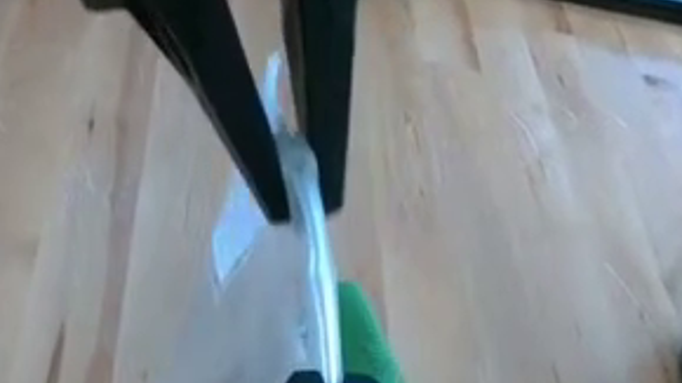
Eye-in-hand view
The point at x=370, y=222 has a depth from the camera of 42.3 centimeters.
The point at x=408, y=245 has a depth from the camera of 42.1 centimeters.
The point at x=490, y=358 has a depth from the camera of 38.5 centimeters.
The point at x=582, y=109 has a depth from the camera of 55.0 centimeters.
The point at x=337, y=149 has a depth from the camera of 15.5 centimeters.
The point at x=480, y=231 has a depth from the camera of 44.4 centimeters.
